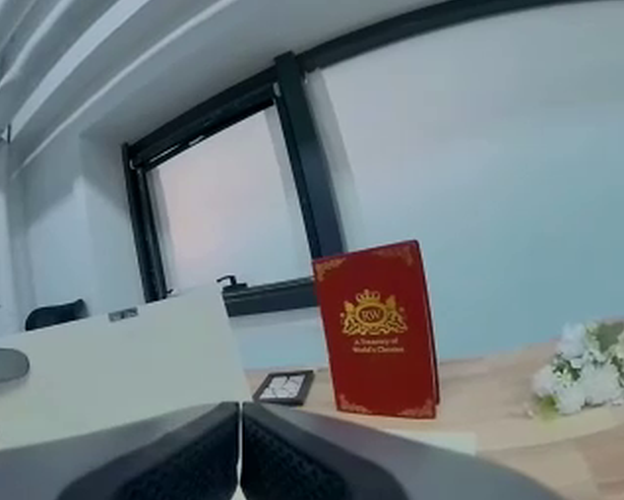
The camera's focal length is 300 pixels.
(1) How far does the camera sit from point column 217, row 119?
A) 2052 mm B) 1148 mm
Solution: B
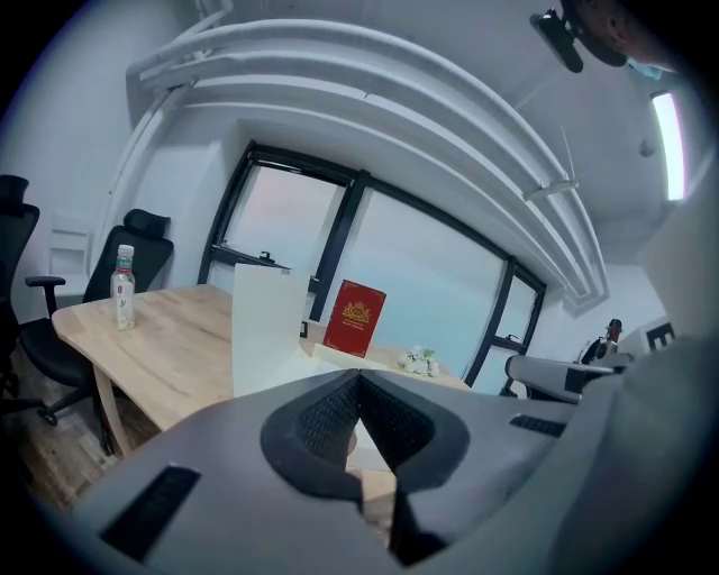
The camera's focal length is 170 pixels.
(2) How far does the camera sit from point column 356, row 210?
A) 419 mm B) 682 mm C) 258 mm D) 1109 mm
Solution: D
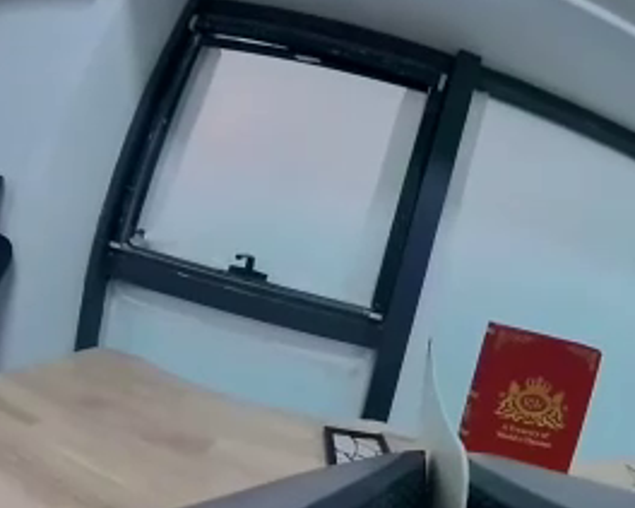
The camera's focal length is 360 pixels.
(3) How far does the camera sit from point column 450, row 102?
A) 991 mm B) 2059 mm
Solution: A
